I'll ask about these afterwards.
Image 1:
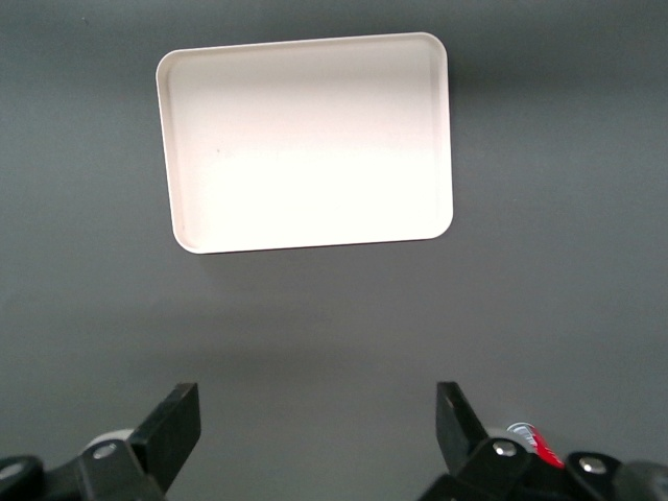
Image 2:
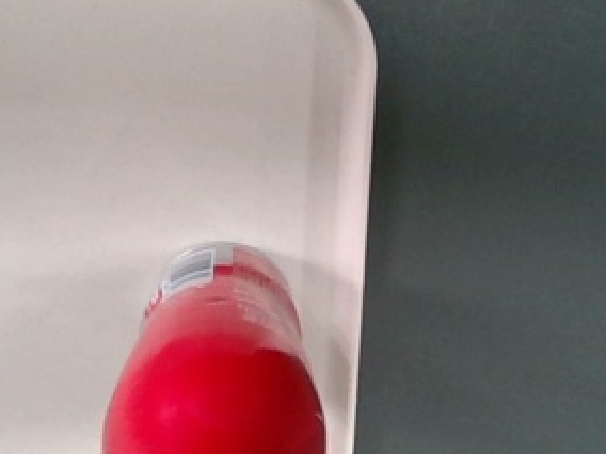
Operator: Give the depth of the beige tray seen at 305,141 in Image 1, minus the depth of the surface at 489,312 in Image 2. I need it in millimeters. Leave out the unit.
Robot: 244
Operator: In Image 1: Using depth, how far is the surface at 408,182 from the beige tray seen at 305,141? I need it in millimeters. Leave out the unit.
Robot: 141
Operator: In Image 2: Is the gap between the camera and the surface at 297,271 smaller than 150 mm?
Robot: No.
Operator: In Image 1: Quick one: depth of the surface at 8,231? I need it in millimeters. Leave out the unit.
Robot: 516
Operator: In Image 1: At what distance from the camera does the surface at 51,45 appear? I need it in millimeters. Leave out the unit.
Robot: 490
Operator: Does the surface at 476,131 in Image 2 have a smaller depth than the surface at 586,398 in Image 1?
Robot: Yes.
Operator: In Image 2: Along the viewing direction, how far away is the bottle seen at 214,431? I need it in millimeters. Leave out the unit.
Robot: 148
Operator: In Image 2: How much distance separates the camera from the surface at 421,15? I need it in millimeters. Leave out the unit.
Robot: 250
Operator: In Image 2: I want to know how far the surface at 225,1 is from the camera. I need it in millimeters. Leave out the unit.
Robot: 244
